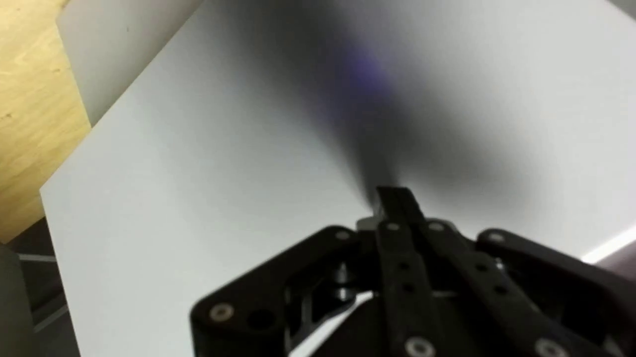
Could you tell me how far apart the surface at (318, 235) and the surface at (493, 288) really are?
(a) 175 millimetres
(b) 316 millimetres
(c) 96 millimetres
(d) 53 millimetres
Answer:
(d) 53 millimetres
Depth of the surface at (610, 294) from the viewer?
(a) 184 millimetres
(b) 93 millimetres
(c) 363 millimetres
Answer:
(b) 93 millimetres
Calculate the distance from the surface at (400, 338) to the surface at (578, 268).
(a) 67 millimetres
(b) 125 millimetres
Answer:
(a) 67 millimetres
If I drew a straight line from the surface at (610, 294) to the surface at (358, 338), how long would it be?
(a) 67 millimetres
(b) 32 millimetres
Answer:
(a) 67 millimetres
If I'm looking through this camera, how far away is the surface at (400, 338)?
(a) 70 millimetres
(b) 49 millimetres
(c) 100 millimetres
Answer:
(a) 70 millimetres
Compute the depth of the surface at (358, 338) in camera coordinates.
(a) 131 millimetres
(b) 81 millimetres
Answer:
(b) 81 millimetres
